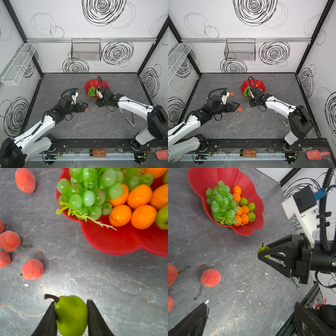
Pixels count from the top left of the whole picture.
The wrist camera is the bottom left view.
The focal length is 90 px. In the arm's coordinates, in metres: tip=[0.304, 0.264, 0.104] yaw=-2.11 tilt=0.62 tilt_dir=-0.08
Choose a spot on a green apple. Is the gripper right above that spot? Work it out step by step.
Green apple: pixel (71, 314)
Where the gripper would land: (70, 305)
Gap right in the picture ~ 0.007 m
Gap up in the picture ~ 0.003 m
Picture right, in the arm's axes = (cos(yaw), sin(yaw)) = (cos(-2.11), sin(-2.11)) = (-0.513, -0.858)
Picture up, in the arm's axes = (-sin(yaw), cos(yaw)) = (0.858, -0.513)
Move = gap right * picture right + gap up * picture up = 0.007 * (-0.513, -0.858) + 0.003 * (0.858, -0.513) = (-0.001, -0.008) m
Goal = tip + move = (0.304, 0.264) + (-0.001, -0.008) = (0.303, 0.256) m
Length of the move = sqrt((-0.001)**2 + (-0.008)**2) = 0.008 m
Lined up (within 0.02 m)? 0.008 < 0.02, so yes
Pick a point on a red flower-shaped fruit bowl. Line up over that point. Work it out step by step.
Red flower-shaped fruit bowl: pixel (144, 243)
Where the gripper would land: (70, 305)
Gap right in the picture ~ 0.085 m
Gap up in the picture ~ 0.062 m
Picture right, in the arm's axes = (cos(yaw), sin(yaw)) = (cos(-2.11), sin(-2.11)) = (-0.513, -0.858)
Picture up, in the arm's axes = (-sin(yaw), cos(yaw)) = (0.858, -0.513)
Move = gap right * picture right + gap up * picture up = 0.085 * (-0.513, -0.858) + 0.062 * (0.858, -0.513) = (0.010, -0.105) m
Goal = tip + move = (0.304, 0.264) + (0.010, -0.105) = (0.314, 0.159) m
Length of the move = sqrt(0.010**2 + (-0.105)**2) = 0.105 m
Lined up to begin with (within 0.02 m)? 0.105 >= 0.02, so no
